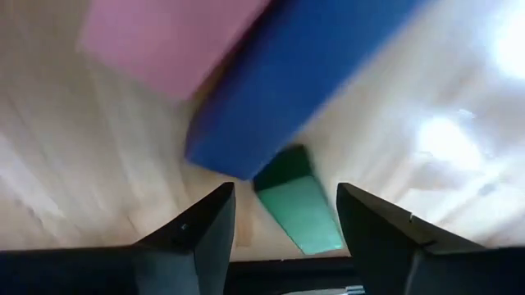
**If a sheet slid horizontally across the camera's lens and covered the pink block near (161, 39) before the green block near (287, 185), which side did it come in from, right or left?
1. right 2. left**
2

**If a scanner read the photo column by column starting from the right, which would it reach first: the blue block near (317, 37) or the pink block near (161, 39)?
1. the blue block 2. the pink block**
1

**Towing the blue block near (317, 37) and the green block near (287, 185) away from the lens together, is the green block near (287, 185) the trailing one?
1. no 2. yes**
1

